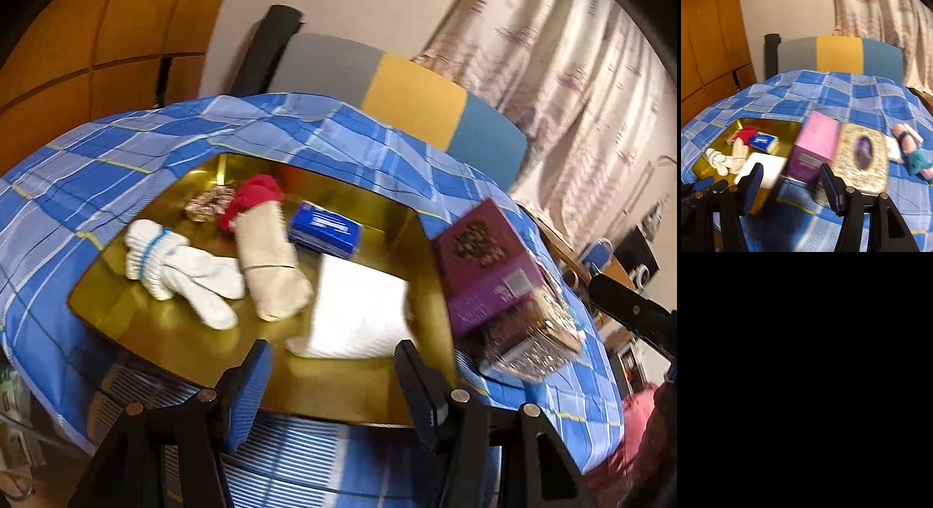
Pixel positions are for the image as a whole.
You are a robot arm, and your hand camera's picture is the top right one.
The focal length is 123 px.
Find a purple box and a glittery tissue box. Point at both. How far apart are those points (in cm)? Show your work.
Purple box: at (812, 149), depth ≈ 18.1 cm
Glittery tissue box: at (861, 153), depth ≈ 18.6 cm
Gap across the image ≈ 9.3 cm
Depth gap = 18.6 − 18.1 = 0.5 cm
Distance = √(gap across the image² + depth gap²) = √(9.3² + 0.5²) = 9.3 cm
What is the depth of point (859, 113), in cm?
44.4
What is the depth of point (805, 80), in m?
0.687
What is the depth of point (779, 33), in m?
0.993
